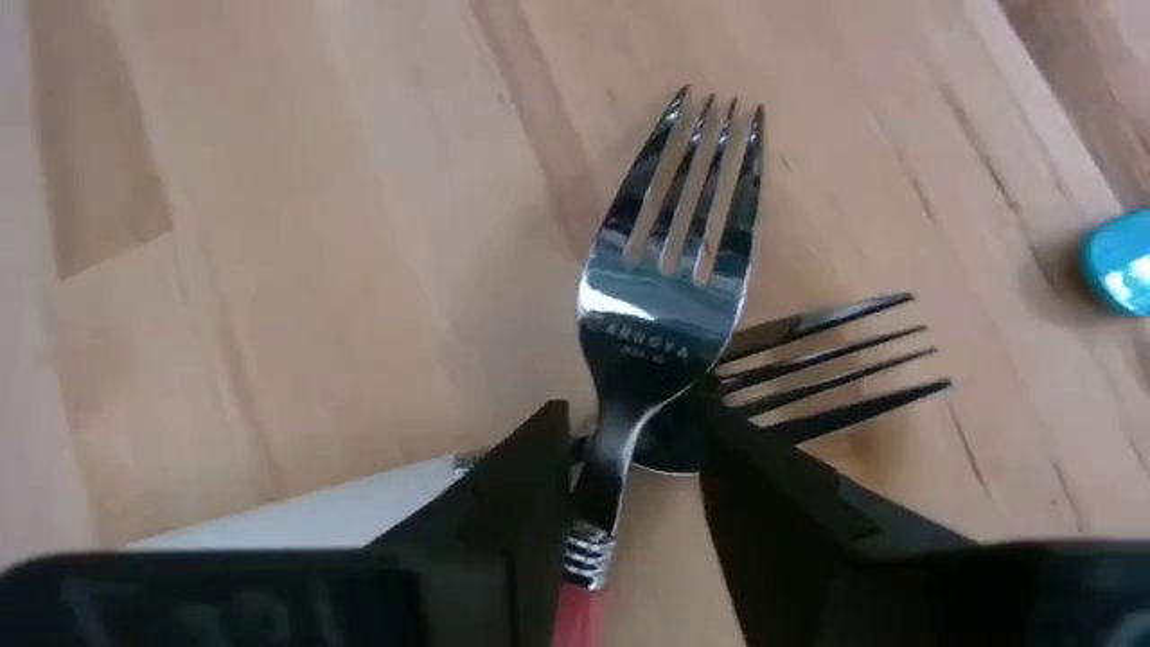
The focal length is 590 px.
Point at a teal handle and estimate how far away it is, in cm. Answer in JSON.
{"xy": [1116, 245], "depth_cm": 10.3}
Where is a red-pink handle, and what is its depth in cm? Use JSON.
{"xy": [581, 610], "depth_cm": 9.6}
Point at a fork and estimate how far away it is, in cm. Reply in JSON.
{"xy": [660, 313], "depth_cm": 9.2}
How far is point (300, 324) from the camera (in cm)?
12.8
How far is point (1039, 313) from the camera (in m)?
0.11
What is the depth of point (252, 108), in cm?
13.6
